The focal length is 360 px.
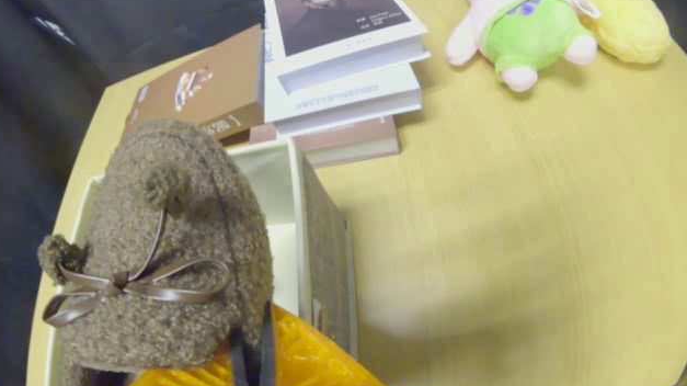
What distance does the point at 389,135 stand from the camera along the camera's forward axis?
1.235ft

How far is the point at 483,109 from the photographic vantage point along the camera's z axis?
0.41m

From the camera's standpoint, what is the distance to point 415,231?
0.36 m

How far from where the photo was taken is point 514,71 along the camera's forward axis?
36.3cm

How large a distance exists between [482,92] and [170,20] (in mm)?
724

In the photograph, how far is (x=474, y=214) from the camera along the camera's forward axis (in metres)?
0.36

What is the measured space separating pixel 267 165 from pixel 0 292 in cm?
64.1

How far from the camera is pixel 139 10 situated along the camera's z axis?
0.65 metres

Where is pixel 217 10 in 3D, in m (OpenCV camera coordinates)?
(-0.269, -0.485, 0.692)

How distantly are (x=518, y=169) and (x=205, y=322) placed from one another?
36.2 cm

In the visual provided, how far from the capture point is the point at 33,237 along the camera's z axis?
526 mm

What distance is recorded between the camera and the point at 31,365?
359 millimetres

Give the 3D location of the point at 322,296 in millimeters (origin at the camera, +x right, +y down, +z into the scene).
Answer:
(-10, 73, 213)

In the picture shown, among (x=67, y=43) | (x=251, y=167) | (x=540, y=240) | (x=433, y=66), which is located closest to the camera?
(x=251, y=167)

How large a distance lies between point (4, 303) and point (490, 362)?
2.539ft

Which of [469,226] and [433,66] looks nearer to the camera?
[469,226]

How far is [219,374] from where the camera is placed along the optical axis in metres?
0.09

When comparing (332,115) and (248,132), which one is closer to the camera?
(332,115)

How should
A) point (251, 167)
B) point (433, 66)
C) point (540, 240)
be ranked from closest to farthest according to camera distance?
point (251, 167), point (540, 240), point (433, 66)

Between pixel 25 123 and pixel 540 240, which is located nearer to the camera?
pixel 540 240

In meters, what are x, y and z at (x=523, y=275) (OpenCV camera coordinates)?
(0.181, 0.093, 0.315)

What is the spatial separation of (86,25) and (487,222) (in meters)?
0.98

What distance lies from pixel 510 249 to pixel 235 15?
773mm
